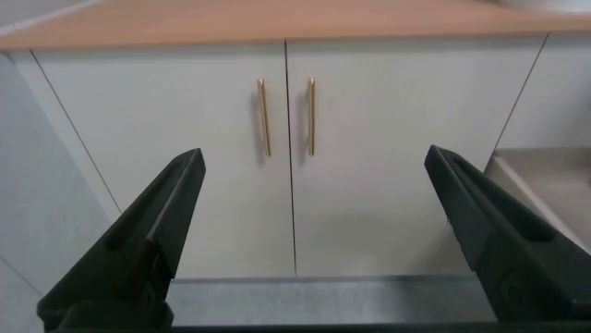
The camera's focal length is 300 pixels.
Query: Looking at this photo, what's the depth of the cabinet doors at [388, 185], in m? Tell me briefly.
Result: I'd say 0.643 m.
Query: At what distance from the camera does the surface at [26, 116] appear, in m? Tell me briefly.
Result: Roughly 0.502 m.
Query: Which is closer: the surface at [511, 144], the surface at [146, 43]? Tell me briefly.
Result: The closer one is the surface at [146, 43].
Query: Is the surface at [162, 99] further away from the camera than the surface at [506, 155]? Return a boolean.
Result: False
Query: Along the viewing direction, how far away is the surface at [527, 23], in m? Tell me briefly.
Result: The depth is 0.451 m.
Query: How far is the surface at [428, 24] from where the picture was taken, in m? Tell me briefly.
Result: 0.450 m from the camera.
